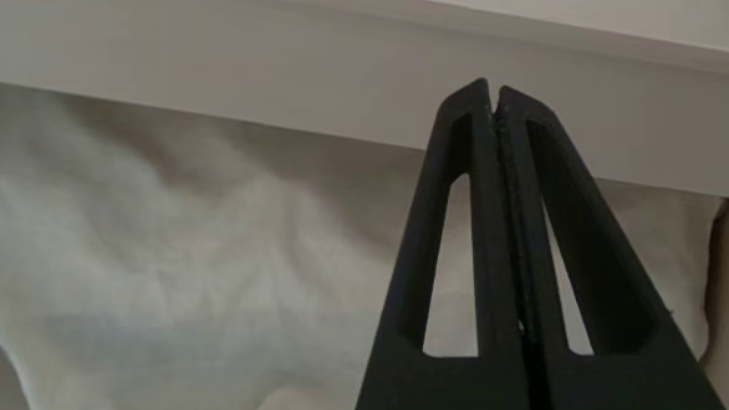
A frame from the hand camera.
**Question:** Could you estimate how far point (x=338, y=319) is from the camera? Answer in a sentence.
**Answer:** That's 72.2 cm.

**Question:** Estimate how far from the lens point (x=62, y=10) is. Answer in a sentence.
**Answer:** Its depth is about 43.0 cm.

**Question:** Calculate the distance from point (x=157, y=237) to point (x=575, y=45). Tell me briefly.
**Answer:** About 44.1 cm.

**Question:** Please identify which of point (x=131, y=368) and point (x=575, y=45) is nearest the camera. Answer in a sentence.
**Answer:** Pretty sure it's point (x=575, y=45).

